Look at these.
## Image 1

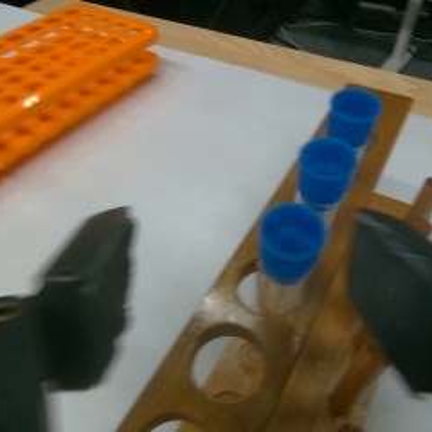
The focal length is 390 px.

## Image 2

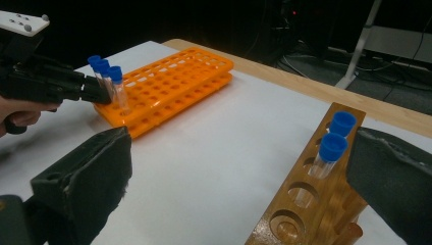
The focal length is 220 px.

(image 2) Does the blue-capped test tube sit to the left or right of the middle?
left
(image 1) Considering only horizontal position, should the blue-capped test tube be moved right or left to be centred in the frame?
left
